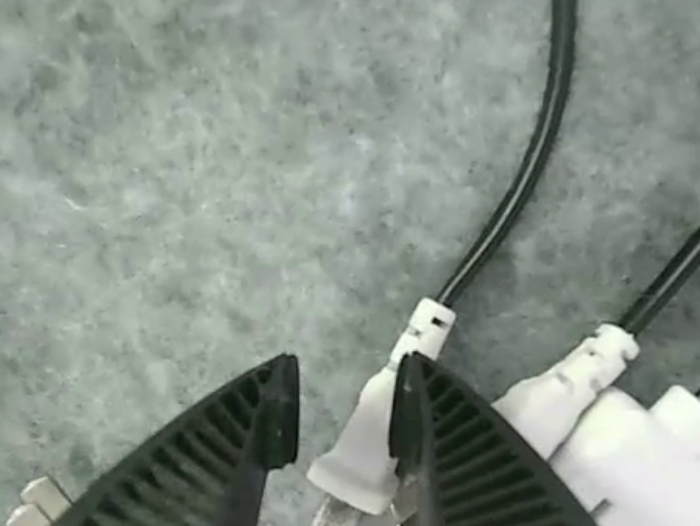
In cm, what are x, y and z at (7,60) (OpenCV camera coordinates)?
(-6.8, -4.0, 14.2)

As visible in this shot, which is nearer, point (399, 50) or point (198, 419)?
point (198, 419)

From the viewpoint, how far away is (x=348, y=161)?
0.442ft

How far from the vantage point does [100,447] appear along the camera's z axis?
0.146 m

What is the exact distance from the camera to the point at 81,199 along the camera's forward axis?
0.142 m

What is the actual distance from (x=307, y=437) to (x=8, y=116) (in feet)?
0.289

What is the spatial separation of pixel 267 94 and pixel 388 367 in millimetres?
57

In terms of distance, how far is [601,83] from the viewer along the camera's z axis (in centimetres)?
12.7

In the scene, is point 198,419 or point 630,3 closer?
point 198,419

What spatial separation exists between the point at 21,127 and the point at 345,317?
2.97 inches

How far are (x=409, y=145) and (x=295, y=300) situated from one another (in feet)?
0.122

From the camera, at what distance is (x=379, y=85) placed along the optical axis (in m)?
0.133

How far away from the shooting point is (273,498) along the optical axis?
5.60 inches

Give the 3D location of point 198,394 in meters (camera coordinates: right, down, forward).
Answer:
(-0.031, 0.027, 0.142)

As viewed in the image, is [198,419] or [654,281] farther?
[654,281]

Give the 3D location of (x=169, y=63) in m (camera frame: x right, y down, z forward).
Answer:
(-0.035, -0.039, 0.138)

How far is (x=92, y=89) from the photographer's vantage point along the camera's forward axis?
14.0 cm

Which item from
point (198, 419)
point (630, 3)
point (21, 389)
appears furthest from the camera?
point (21, 389)

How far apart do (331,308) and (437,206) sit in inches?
1.12

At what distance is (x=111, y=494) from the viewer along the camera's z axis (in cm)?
8.8

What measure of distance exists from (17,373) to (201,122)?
6.5cm

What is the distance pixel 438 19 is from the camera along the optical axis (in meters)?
0.130

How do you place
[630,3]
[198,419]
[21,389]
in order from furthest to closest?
[21,389], [630,3], [198,419]
